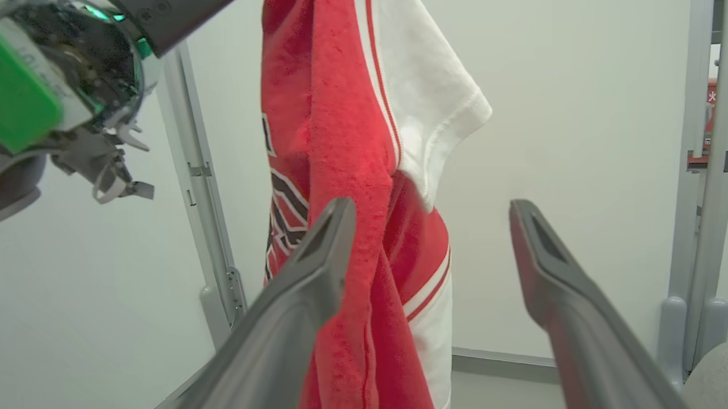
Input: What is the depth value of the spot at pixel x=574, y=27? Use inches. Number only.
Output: 21.9
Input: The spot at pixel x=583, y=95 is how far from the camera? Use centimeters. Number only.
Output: 58.1
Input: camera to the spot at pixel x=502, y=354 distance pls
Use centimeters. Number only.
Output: 79.2
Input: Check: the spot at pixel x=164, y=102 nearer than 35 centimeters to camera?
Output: no
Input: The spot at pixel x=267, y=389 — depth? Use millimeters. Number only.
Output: 66
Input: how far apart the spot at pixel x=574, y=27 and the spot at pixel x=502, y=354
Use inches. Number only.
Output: 25.2
